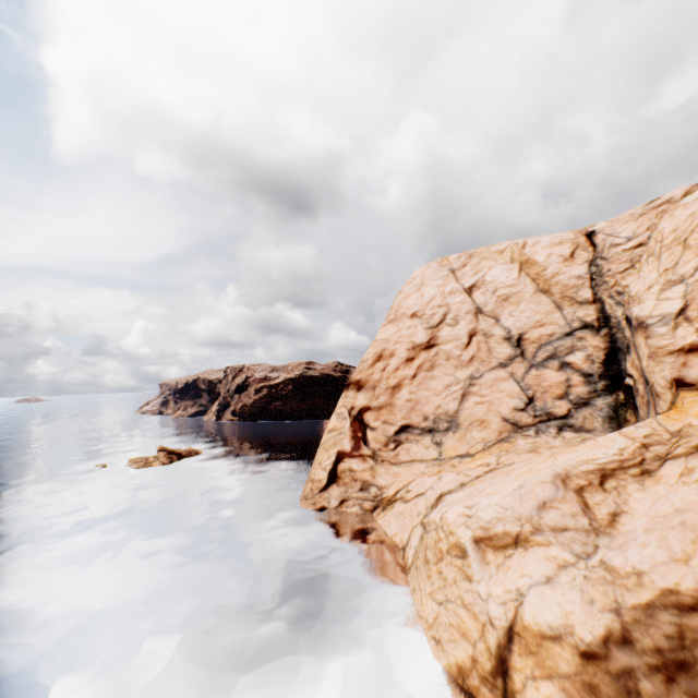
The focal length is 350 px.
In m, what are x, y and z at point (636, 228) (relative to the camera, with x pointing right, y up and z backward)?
(25.64, 10.75, -31.14)

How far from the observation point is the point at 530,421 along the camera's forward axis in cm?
3144

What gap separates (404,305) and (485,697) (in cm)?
3880

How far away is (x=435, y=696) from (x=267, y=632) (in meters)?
7.69

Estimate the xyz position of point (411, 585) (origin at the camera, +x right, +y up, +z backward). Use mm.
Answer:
(3400, -12802, -18922)

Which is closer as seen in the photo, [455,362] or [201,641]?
[201,641]

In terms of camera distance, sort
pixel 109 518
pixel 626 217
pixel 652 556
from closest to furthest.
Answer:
pixel 652 556
pixel 109 518
pixel 626 217

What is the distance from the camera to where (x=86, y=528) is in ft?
91.7

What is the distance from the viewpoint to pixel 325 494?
30.9 metres

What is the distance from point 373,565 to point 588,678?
12698 millimetres

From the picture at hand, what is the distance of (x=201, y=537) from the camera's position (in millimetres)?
25844

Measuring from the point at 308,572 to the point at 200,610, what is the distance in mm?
5989

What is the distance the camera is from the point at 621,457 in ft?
54.9

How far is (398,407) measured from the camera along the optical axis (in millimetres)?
39812

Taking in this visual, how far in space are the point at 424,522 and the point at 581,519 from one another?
9143 mm

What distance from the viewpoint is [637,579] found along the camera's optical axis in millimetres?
11070

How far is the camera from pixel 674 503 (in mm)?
12625

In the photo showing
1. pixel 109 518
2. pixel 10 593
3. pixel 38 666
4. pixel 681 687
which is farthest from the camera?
pixel 109 518

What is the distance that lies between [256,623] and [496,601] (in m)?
11.1

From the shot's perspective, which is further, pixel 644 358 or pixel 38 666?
pixel 644 358

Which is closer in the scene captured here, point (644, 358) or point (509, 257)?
point (644, 358)

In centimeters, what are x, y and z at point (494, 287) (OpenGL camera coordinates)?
(1690, 715, -4050)

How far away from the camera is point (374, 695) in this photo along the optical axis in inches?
499
